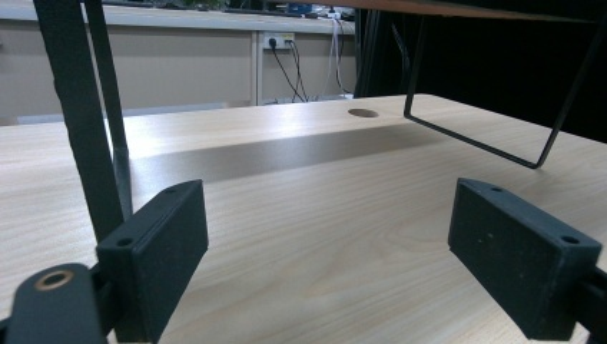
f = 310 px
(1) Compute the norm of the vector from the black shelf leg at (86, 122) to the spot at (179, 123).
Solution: Approx. 32.3 centimeters.
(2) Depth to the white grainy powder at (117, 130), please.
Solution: I don't see any white grainy powder in this image.
